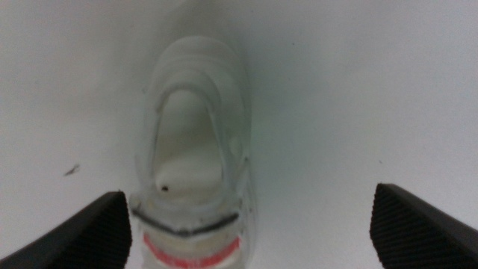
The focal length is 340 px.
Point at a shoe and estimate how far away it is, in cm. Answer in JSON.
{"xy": [193, 205], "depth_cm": 13.3}
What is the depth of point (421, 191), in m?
0.168
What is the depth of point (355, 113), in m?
0.158
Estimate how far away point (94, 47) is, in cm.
15.4
